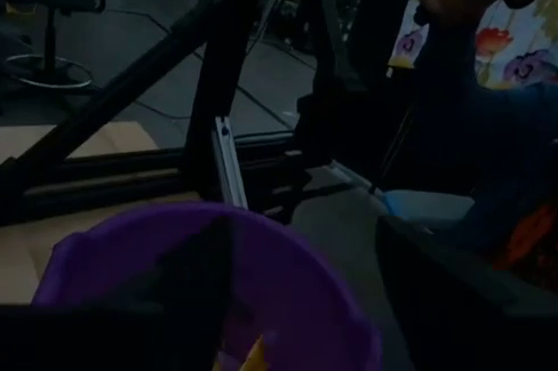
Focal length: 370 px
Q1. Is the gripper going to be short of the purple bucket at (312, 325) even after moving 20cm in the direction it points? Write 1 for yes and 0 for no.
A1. 0

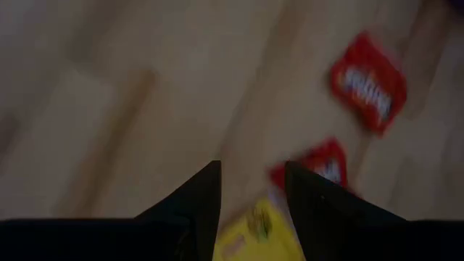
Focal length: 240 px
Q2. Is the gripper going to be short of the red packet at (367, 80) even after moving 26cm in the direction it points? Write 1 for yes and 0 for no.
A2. 0

